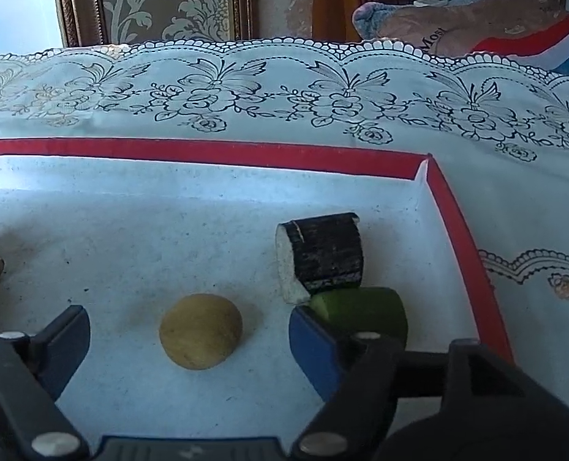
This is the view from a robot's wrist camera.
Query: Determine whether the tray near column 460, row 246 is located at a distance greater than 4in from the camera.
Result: yep
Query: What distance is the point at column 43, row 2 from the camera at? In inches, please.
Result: about 25.4in
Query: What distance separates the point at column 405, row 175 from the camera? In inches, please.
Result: about 9.4in
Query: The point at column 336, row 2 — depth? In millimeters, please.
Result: about 995mm
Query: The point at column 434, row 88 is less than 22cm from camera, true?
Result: nope
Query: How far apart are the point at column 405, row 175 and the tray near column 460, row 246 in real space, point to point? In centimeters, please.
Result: about 6.1cm
